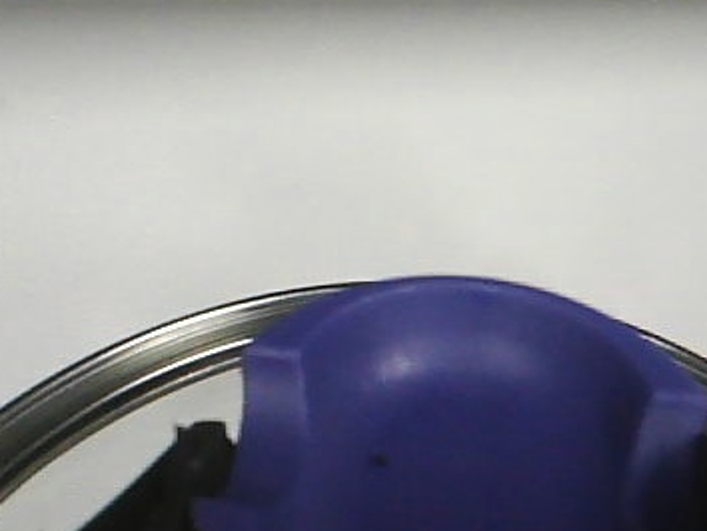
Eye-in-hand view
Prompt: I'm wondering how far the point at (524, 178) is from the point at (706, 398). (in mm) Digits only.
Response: 314

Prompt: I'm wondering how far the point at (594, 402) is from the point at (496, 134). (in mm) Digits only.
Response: 297

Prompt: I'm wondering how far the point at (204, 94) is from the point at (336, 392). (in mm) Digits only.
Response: 259

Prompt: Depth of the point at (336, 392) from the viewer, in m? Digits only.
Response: 0.117

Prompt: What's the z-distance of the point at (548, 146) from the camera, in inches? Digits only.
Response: 16.3

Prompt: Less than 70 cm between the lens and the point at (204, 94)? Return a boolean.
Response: True

